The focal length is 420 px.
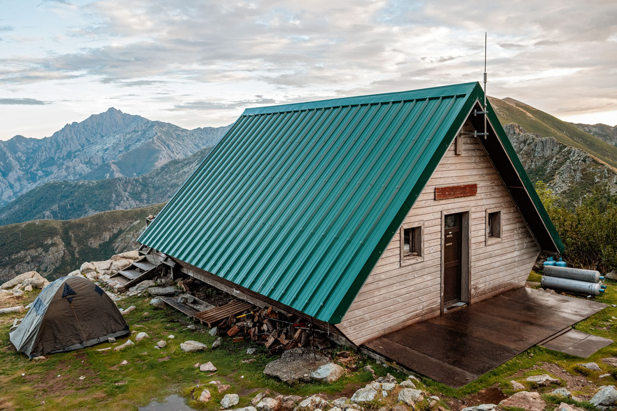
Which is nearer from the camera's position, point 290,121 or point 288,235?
point 288,235

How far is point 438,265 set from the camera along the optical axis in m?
10.3

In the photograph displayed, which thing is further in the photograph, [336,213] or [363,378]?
[336,213]

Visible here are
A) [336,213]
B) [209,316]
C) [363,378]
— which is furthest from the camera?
[209,316]

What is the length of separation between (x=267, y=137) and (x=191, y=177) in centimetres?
397

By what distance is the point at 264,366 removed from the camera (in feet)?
28.8

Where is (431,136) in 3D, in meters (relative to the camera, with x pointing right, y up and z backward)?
(2.70, 1.52, -9.33)

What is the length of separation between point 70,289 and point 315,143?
7.64 m

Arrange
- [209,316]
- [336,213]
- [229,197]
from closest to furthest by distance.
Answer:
1. [336,213]
2. [209,316]
3. [229,197]

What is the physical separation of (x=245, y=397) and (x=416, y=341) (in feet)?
12.1

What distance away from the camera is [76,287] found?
36.3 ft

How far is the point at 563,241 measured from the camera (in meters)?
16.1

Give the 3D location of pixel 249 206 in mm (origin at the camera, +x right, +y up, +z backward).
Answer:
(-1717, -17, -12305)

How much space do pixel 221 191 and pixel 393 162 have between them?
22.2ft

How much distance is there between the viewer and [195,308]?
1265 cm

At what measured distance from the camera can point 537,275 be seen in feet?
48.7

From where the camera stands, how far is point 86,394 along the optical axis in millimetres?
8156

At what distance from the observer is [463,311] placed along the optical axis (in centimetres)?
1071

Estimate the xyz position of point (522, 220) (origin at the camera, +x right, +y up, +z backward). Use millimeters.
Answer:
(6222, -431, -12305)

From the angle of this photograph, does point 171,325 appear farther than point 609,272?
No

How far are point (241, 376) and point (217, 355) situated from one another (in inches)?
55.7

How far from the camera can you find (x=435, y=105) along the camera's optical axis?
33.1 feet

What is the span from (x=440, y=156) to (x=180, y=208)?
32.5 ft
